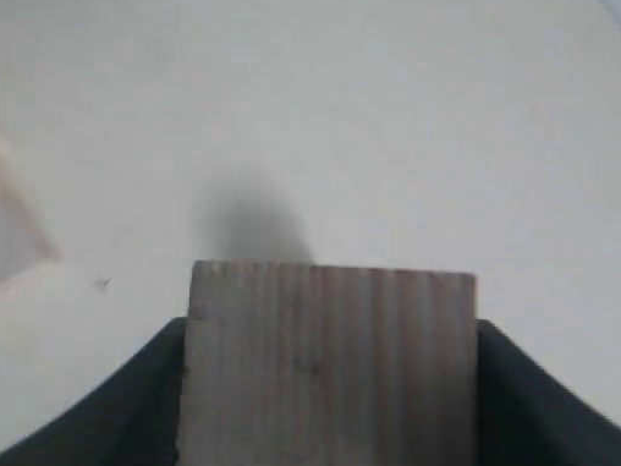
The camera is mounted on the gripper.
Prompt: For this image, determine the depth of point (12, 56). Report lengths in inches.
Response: 12.1

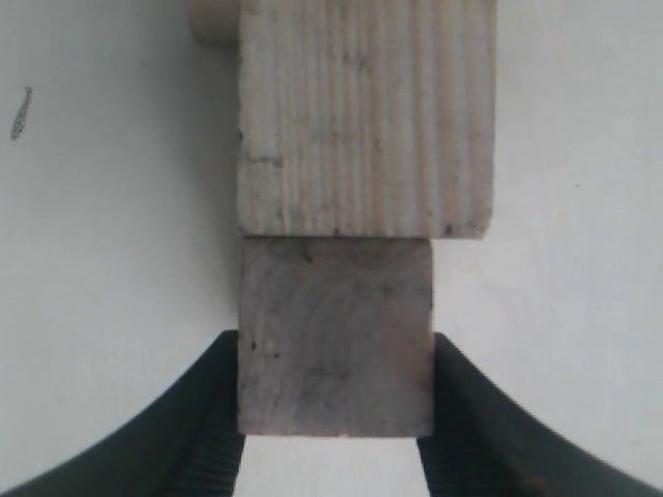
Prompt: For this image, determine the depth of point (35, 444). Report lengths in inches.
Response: 5.2

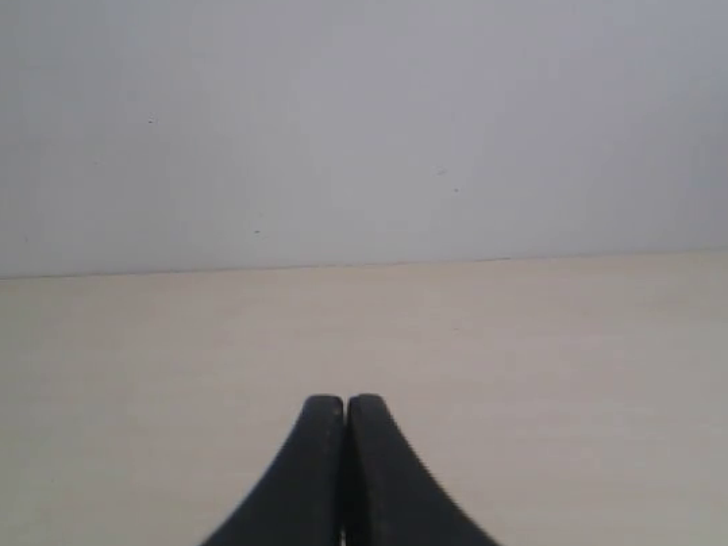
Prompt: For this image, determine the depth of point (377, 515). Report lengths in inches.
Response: 3.1

